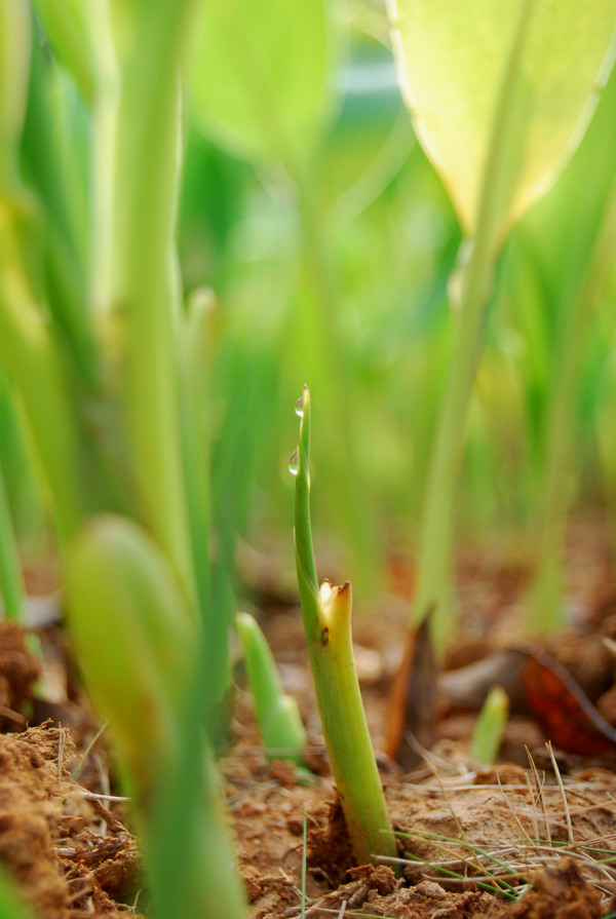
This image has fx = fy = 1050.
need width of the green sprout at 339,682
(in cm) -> Roughly 1.0 cm.
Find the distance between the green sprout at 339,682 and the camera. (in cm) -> Roughly 24.2 cm.
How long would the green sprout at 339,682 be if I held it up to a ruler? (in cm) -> Roughly 11.0 cm.
